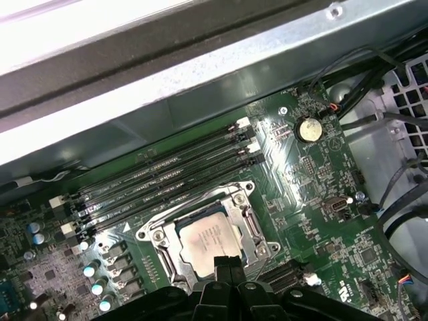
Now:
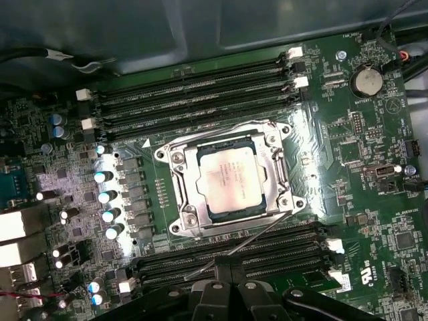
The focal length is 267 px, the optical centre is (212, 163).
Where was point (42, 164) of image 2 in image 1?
[28, 271]
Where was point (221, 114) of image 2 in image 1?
[189, 186]
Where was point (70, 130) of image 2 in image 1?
[50, 231]
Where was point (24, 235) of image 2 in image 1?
out of view
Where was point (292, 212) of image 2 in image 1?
[270, 257]
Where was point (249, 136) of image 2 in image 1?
[219, 201]
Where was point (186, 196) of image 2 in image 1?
[174, 268]
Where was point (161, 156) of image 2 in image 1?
[143, 236]
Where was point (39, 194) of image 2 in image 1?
[32, 304]
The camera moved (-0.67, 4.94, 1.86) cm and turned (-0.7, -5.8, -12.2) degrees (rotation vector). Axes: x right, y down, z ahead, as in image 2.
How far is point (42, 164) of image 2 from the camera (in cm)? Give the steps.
Same point in image 1: (28, 271)
Lens distortion: small
With the camera's turn undone = (28, 271) rotated by (0.7, 5.8, 12.2) degrees = (49, 225)
Disparity in y = 225 - 164 = 61 px
Pixels from centre = 225 - 163 = 62 px
Depth = (focal length * move down - pixels from centre * move ahead) / disparity = (267 * 4.94 - 62 * 1.86) / 61 = (1318.98 - 115.32) / 61 = 1203.66 / 61 = 19.7 cm
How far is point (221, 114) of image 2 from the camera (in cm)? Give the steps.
Same point in image 1: (189, 186)
Lens distortion: small
With the camera's turn undone = (189, 186) rotated by (0.7, 5.8, 12.2) degrees = (212, 180)
Disparity in y = 180 - 114 = 66 px
Pixels from centre = 180 - 163 = 17 px
Depth = (focal length * move down - pixels from centre * move ahead) / disparity = (267 * 4.94 - 17 * 1.86) / 66 = (1318.98 - 31.62) / 66 = 1287.36 / 66 = 19.5 cm
